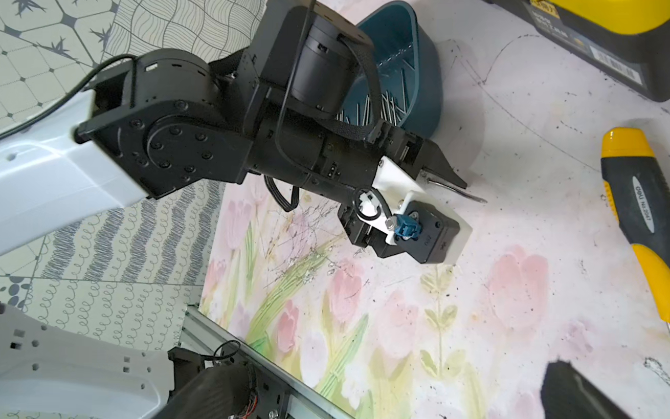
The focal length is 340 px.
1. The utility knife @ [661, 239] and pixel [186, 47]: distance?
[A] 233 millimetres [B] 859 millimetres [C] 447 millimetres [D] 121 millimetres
B
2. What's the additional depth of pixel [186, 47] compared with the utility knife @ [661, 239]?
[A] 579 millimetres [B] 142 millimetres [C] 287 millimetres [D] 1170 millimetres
A
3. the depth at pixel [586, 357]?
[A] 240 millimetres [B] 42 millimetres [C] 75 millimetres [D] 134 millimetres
A
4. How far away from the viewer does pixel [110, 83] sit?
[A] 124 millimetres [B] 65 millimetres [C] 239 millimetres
C
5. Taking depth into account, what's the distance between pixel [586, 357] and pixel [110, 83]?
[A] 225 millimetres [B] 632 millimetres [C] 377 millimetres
C
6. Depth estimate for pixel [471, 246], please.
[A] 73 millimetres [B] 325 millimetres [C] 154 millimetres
B
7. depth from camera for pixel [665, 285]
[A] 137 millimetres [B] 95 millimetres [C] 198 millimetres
C
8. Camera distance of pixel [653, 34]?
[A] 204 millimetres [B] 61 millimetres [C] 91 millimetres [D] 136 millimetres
D
